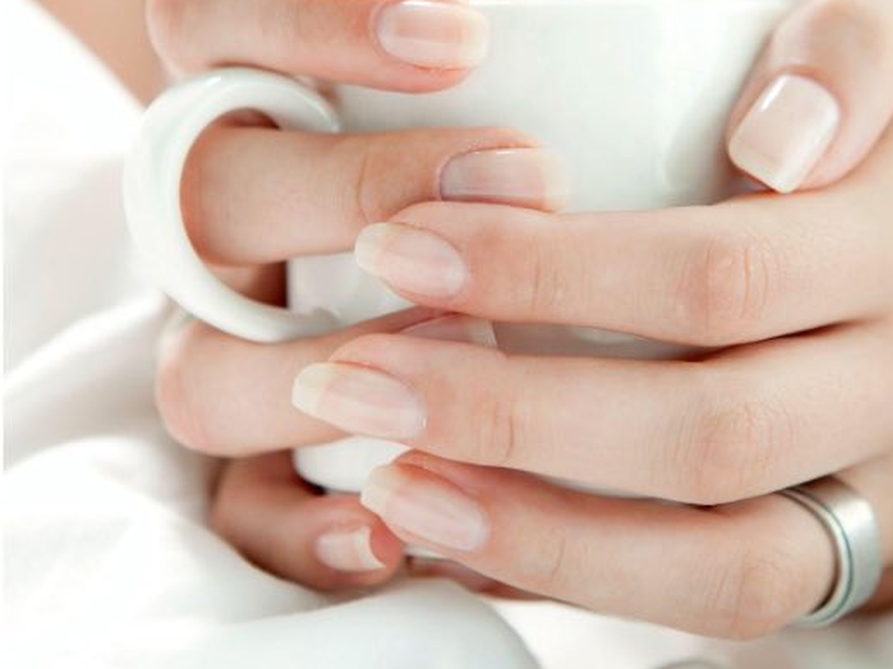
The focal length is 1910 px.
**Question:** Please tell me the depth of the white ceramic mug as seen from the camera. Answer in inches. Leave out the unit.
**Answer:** 10.8

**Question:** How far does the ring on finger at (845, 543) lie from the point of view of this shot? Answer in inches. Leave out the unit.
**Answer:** 11.9

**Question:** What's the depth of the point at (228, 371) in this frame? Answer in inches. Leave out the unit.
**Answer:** 11.9

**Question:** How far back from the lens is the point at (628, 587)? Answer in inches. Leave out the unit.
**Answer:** 11.4

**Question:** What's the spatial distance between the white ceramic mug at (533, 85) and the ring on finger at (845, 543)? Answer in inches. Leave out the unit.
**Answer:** 3.6

